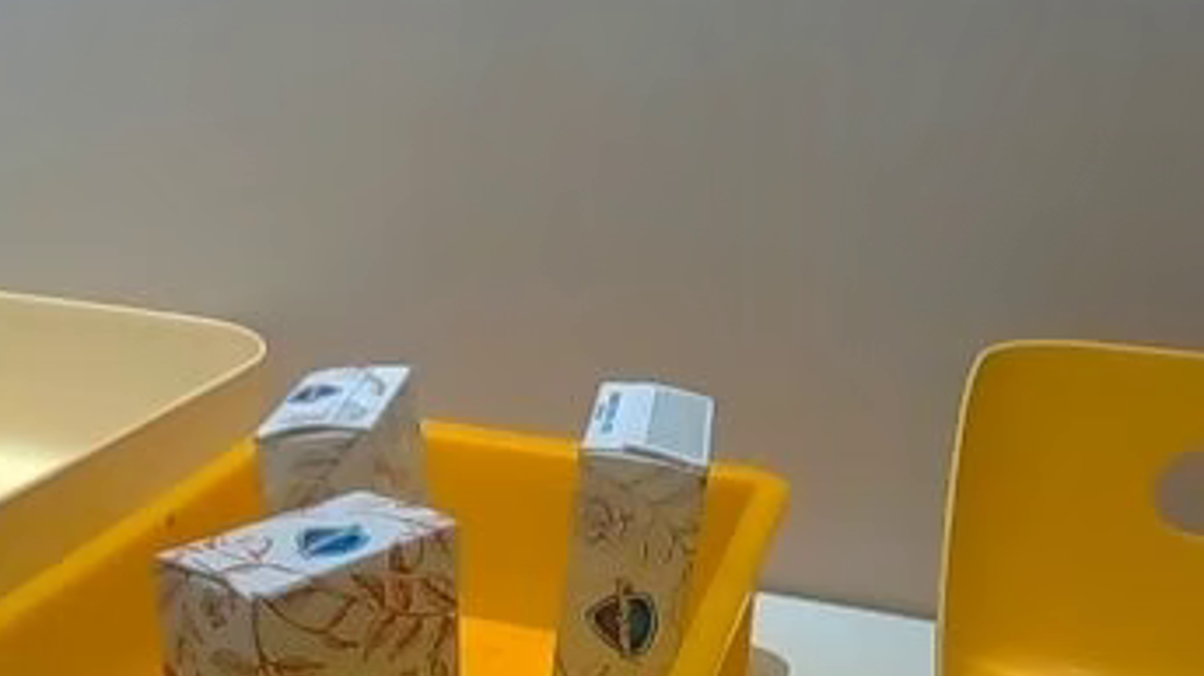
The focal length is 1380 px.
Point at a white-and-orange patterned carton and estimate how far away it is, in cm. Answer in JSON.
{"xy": [309, 621], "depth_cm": 29.6}
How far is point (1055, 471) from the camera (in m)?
0.443
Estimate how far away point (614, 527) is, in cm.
37.9
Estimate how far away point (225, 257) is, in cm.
57.3
